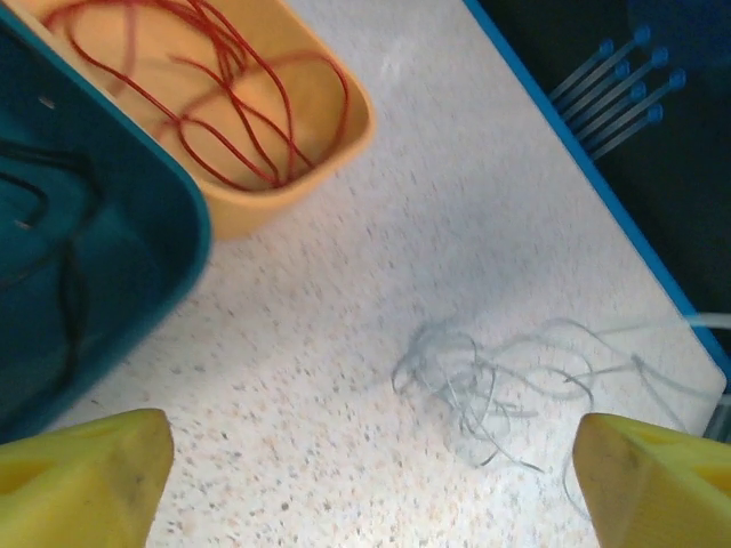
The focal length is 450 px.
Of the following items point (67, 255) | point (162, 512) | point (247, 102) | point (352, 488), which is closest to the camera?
point (162, 512)

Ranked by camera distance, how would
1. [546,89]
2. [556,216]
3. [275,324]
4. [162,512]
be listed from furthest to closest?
[546,89]
[556,216]
[275,324]
[162,512]

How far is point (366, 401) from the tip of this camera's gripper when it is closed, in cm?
19.3

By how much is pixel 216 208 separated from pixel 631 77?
600 mm

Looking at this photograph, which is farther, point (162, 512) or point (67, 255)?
point (67, 255)

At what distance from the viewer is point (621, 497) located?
0.078 meters

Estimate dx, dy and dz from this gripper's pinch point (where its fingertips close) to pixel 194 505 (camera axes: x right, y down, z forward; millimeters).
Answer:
(-83, 76, 117)

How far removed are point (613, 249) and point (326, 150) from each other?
397 millimetres

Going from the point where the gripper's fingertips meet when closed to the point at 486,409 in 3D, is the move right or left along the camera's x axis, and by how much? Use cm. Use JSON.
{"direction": "right", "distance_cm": 8.7}

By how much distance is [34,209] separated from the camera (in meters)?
0.227

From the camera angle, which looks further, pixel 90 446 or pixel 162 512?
pixel 162 512

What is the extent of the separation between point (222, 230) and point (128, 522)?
0.632 ft

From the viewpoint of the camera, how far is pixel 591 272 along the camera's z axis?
1.605ft

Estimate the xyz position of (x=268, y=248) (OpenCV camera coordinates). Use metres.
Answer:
(-0.064, -0.017, 0.294)

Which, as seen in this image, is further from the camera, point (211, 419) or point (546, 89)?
point (546, 89)

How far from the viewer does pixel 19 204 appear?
224 millimetres

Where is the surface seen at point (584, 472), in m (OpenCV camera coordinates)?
(0.045, 0.041, 0.090)

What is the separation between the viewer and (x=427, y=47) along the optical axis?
52.9 centimetres

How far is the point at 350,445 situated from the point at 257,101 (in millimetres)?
258

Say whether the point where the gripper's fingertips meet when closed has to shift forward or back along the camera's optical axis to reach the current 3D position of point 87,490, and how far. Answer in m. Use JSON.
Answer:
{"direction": "back", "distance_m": 0.025}

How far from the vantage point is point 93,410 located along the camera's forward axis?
0.676 feet

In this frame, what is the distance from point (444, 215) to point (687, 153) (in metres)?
0.386

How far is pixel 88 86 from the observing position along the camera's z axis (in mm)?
201

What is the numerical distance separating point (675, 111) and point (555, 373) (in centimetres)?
41.0

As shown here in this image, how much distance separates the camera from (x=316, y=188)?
0.339m

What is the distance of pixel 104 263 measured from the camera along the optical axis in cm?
23.2

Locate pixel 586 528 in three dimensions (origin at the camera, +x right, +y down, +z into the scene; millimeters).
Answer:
(163, 188, 325)
